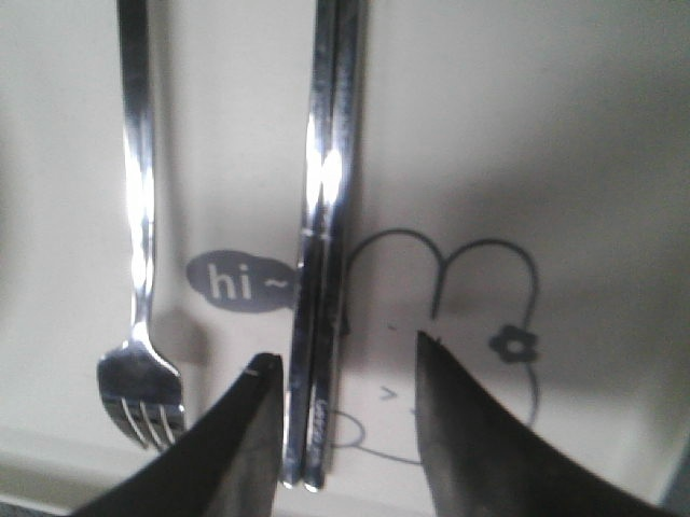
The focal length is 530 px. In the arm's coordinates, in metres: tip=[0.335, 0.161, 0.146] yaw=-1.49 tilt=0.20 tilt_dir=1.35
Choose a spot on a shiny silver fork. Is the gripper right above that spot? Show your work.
Shiny silver fork: at (140, 385)
Going straight down, the gripper lands at: (372, 336)
Error right in the picture ≈ -0.059 m
Error up in the picture ≈ -0.010 m
Picture right, in the arm's axes = (cos(yaw), sin(yaw)) = (cos(-1.49), sin(-1.49)) = (0.081, -0.997)
Picture up, in the arm's axes = (-sin(yaw), cos(yaw)) = (0.997, 0.081)
Move = error right · picture right + error up · picture up = -0.059 · (0.081, -0.997) + (-0.010) · (0.997, 0.081) = (-0.015, 0.058) m
New position = tip + move = (0.335, 0.161) + (-0.015, 0.058) = (0.320, 0.219) m
Length of the move = √((-0.015)² + 0.058²) = 0.060 m
Lined up (within 0.02 m)? 0.060 ≥ 0.02, so no
